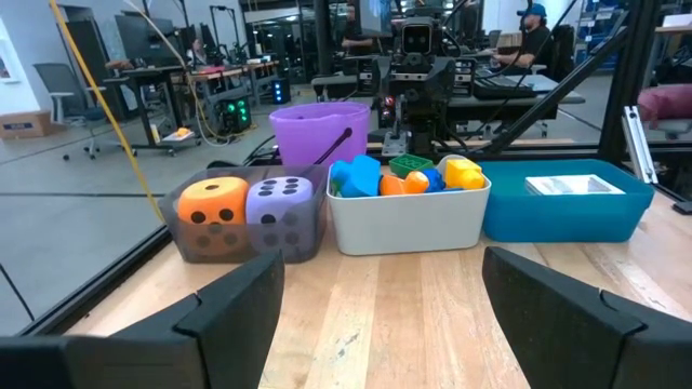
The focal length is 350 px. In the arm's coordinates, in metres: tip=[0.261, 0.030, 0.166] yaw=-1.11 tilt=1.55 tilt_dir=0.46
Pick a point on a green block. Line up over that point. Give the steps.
Green block: pixel (407, 162)
Spot straight below the gripper: below the image
Error right in the image ≈ 0.066 m
Error up in the image ≈ 0.397 m
Image right, in the arm's axes = (cos(yaw), sin(yaw)) = (cos(-1.11), sin(-1.11)) = (0.445, -0.896)
Image up, in the arm's axes = (-sin(yaw), cos(yaw)) = (0.896, 0.445)
Move = error right × image right + error up × image up = 0.066 × (0.445, -0.896) + 0.397 × (0.896, 0.445) = (0.385, 0.118) m
Goal = tip + move = (0.261, 0.030) + (0.385, 0.118) = (0.646, 0.148) m
Length of the move = √(0.385² + 0.118²) = 0.403 m
Lined up to begin with (within 0.02 m)? 0.403 ≥ 0.02, so no
